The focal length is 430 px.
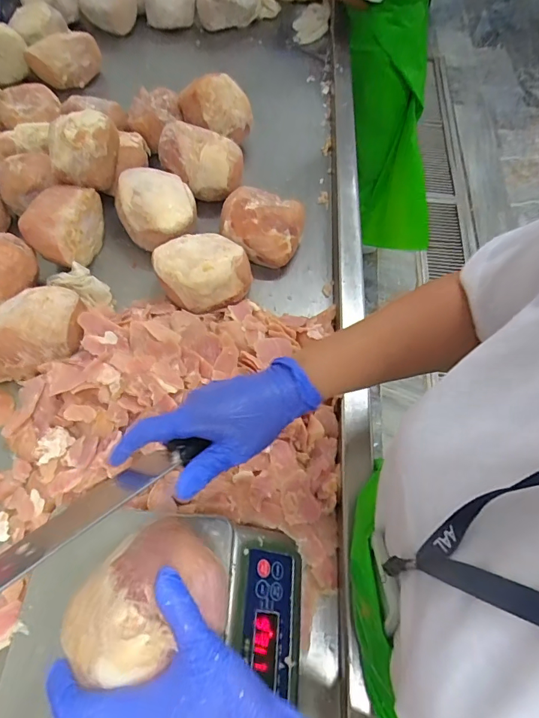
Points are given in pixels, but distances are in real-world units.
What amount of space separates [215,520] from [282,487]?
109mm

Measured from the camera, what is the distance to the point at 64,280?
657 mm

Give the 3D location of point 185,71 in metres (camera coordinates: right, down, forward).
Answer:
(-0.238, -0.819, 1.178)

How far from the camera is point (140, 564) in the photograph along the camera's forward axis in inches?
12.90

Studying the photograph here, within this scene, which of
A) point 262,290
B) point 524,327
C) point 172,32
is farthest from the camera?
point 172,32

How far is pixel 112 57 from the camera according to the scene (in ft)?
3.650

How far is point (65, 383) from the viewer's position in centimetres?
57.9

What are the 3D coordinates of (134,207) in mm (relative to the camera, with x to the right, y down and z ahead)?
(-217, -245, 673)

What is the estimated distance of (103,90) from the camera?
3.461 ft

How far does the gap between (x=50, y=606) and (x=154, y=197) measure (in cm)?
56.8

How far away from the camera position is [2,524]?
520 millimetres

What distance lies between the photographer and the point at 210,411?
1.140 feet

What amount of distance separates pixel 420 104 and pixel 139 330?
1.083m

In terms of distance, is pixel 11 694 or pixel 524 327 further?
pixel 11 694

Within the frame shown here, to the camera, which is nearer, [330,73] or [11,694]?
[11,694]

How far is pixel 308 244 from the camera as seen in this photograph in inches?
28.18

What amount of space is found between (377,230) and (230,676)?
148.0cm

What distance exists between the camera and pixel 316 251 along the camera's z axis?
0.706 meters

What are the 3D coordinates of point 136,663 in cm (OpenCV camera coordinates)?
(-8.7, 19.6, 28.5)

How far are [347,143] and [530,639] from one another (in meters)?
0.796

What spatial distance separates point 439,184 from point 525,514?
2.036m

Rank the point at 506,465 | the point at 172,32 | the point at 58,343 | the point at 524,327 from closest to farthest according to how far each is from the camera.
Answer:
the point at 506,465
the point at 524,327
the point at 58,343
the point at 172,32

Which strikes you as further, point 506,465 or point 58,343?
point 58,343
